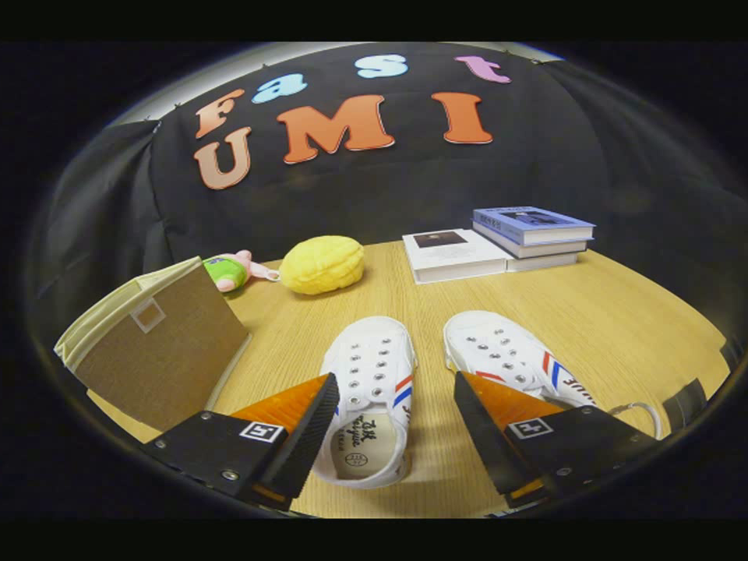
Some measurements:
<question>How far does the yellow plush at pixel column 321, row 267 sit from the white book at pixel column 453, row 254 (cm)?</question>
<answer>about 23.0 centimeters</answer>
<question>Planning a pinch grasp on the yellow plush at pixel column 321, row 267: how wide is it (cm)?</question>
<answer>about 14.6 centimeters</answer>
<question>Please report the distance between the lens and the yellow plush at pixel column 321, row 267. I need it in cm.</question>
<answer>about 39.0 centimeters</answer>
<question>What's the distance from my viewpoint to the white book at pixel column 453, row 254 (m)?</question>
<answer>about 0.448 meters</answer>
